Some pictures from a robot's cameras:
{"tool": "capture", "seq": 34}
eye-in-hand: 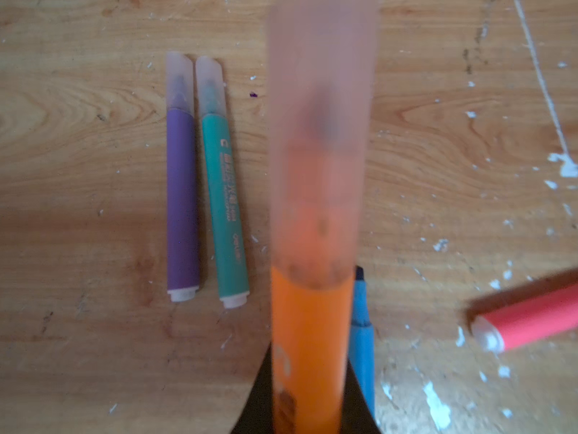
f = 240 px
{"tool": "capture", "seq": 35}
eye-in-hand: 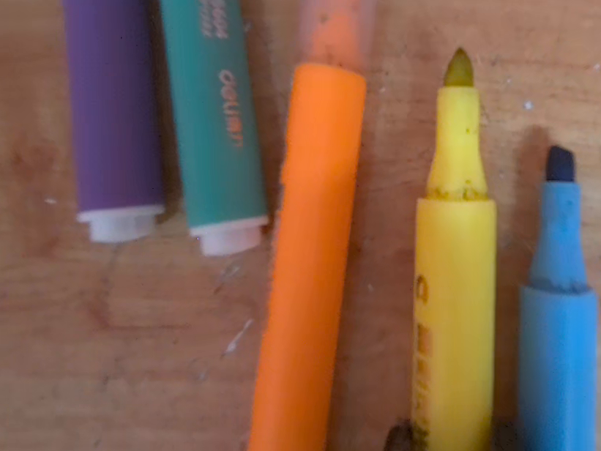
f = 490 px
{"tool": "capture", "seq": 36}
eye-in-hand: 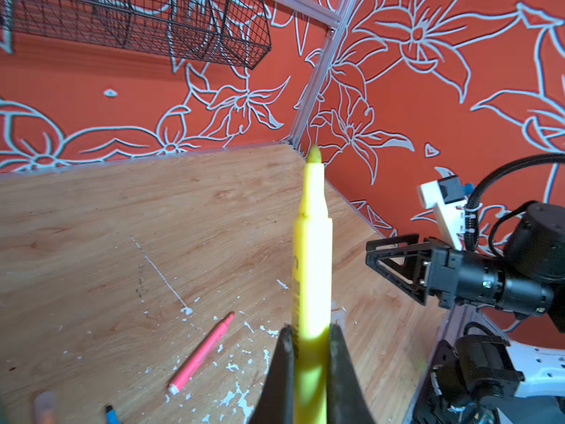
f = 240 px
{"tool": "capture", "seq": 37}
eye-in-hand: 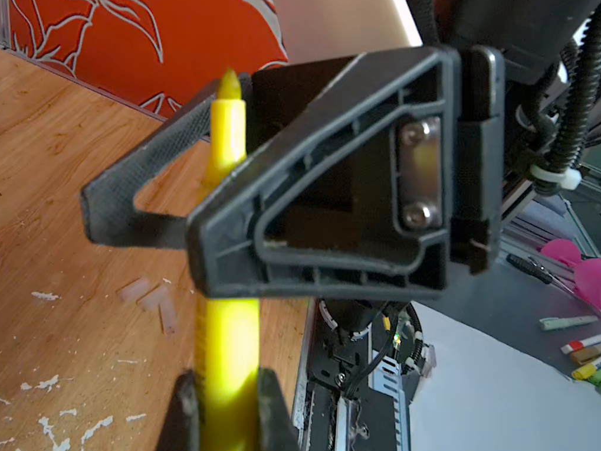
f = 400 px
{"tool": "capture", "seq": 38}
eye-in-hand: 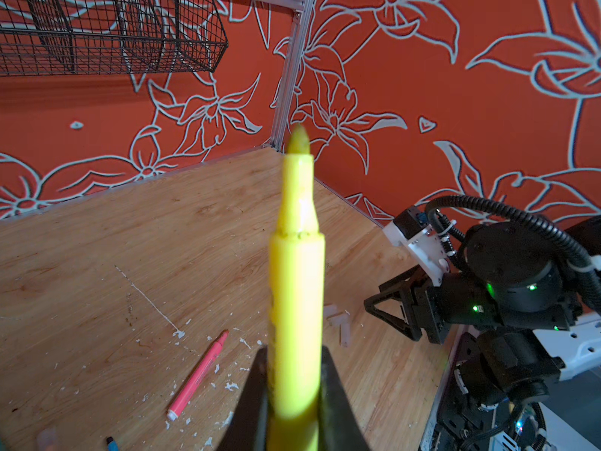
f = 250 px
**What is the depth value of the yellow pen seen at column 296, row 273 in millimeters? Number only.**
62

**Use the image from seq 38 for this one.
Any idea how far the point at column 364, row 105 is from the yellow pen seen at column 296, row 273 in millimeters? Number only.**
744

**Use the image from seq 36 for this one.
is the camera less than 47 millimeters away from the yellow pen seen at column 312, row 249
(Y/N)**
N

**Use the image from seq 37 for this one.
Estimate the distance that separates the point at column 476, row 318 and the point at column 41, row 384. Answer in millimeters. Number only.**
591

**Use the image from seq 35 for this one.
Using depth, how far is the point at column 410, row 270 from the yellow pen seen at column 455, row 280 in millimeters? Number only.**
24

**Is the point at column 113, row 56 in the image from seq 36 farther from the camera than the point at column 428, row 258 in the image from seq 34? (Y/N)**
Y

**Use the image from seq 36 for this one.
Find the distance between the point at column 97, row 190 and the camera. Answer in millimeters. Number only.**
504

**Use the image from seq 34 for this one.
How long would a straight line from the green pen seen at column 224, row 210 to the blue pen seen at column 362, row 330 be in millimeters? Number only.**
89

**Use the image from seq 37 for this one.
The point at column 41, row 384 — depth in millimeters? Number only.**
358

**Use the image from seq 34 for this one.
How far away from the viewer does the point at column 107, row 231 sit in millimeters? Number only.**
150

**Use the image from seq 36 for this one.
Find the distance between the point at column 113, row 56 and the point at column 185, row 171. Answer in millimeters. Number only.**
243

